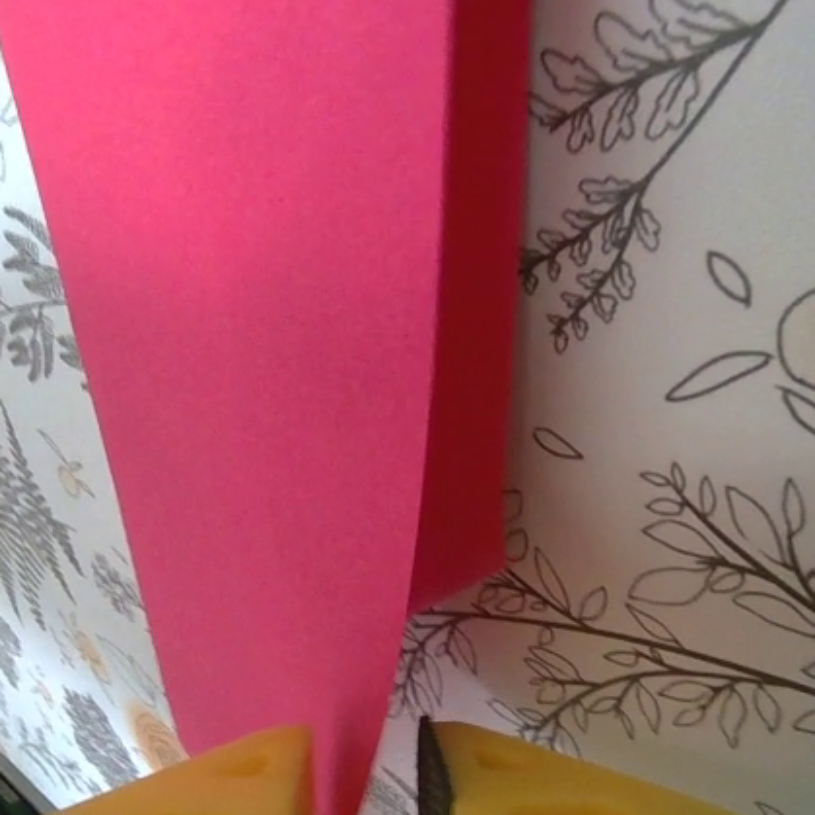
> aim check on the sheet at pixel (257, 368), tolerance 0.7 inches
No.
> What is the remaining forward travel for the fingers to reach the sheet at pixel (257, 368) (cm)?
The forward distance from the fingertips along the gripper's pointing direction to the sheet at pixel (257, 368) is 2.4 centimeters.
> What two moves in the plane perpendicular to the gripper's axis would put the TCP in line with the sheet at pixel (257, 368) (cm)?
The sideways and vertical offset from the gripper's axis to the sheet at pixel (257, 368) is 1.4 centimeters to the left and 4.2 centimeters up.
